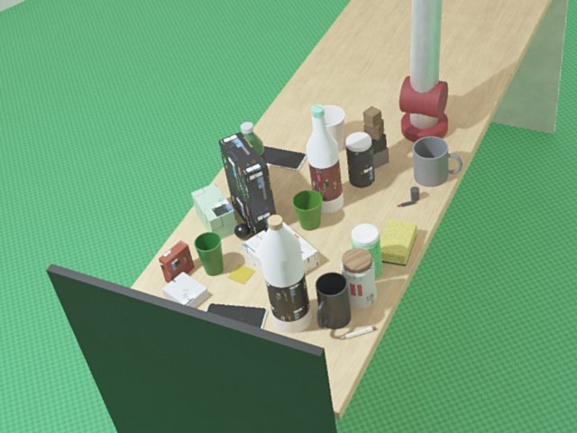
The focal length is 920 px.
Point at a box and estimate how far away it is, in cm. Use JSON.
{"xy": [186, 290], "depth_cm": 215.8}
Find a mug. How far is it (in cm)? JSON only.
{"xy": [432, 161], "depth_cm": 229.8}
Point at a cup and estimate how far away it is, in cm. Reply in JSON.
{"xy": [308, 209], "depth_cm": 223.4}
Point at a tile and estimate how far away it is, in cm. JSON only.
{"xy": [241, 274], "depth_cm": 221.1}
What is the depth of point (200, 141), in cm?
377.3
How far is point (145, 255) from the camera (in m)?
3.330
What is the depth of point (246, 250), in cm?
222.1
